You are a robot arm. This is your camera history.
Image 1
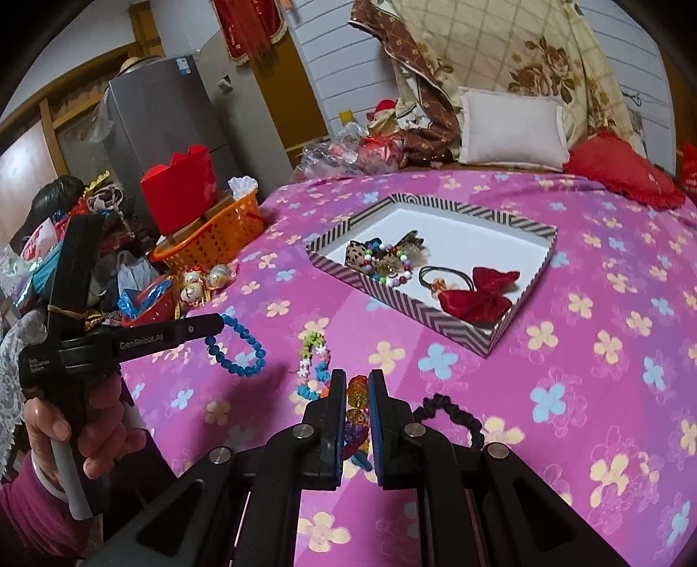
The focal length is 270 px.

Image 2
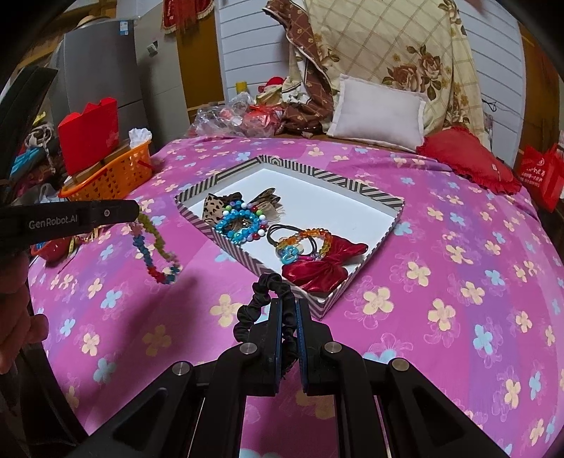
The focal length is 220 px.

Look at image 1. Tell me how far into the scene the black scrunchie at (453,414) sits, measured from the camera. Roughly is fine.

I'd say 197 millimeters.

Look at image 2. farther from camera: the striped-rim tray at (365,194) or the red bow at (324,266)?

The striped-rim tray is farther.

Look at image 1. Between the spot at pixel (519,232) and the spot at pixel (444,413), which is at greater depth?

The spot at pixel (519,232) is farther.

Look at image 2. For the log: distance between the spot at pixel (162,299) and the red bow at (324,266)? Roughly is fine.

They're about 202 millimeters apart.

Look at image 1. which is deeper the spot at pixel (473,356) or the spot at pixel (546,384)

The spot at pixel (473,356) is farther.

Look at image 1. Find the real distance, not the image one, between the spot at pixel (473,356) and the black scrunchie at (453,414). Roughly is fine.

I'd say 66 millimeters.

